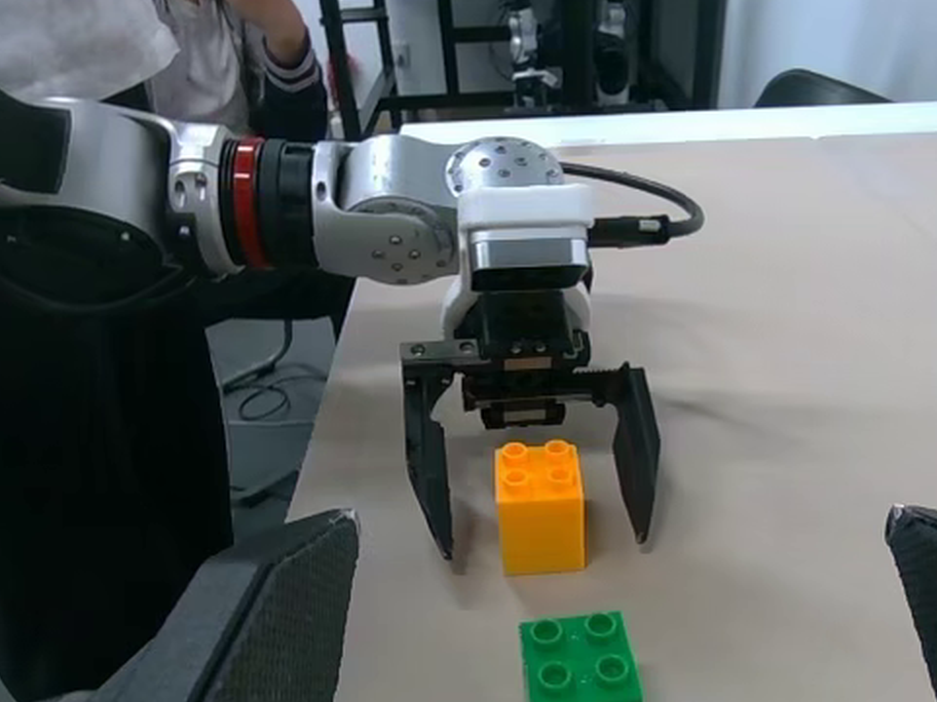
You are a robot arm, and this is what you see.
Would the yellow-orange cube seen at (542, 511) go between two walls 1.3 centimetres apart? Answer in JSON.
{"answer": false}
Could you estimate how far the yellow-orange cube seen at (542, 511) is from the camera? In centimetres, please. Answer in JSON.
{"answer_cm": 26}
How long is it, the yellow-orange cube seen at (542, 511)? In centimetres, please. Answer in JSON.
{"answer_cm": 5}
